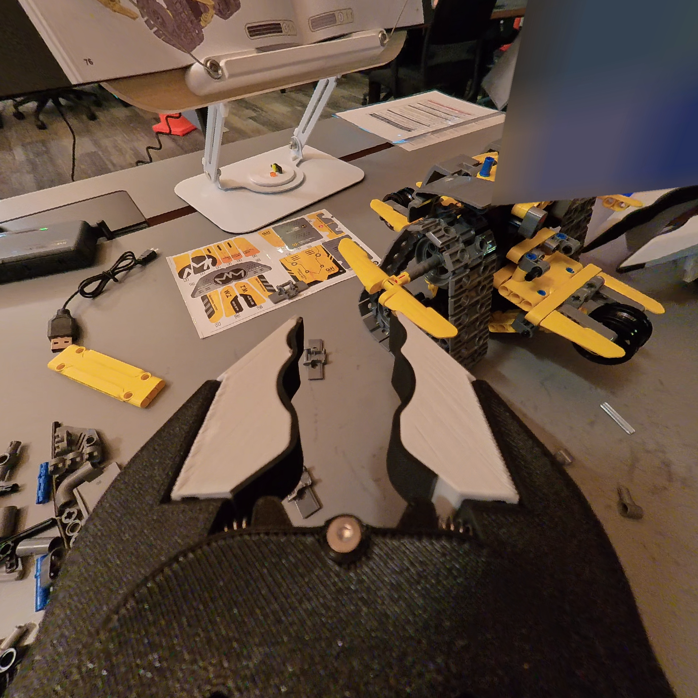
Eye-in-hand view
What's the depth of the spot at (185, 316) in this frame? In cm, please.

Around 26.0cm.

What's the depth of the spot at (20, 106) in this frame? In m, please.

2.654m.

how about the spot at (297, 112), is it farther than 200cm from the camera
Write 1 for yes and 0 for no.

1

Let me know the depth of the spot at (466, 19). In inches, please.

It's about 61.5in away.

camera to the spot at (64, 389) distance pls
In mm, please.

It's 215mm away.

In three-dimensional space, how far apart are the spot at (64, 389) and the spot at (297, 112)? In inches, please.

About 135.0in, straight-line.

